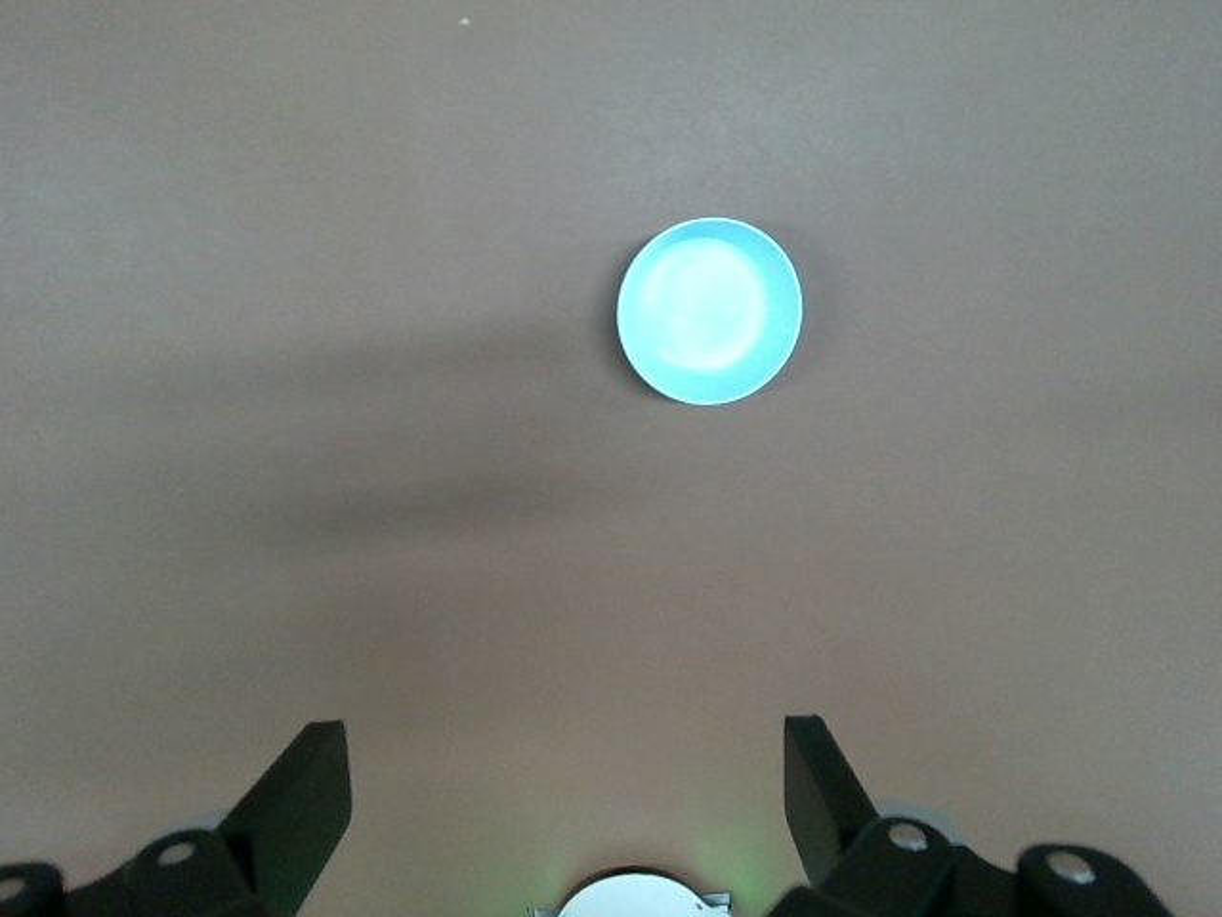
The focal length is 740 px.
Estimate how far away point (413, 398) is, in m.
0.53
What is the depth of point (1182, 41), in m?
0.47
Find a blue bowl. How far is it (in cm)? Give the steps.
Pixel: (711, 308)
Edges: (615, 312), (802, 312)
Size in the image = 802 - 615 = 187 px
Physical size ≈ 12.5 cm
Depth = focal length × physical size / size in the image = 740 × 12.5 / 187 = 49.5 cm
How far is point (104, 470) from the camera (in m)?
0.54
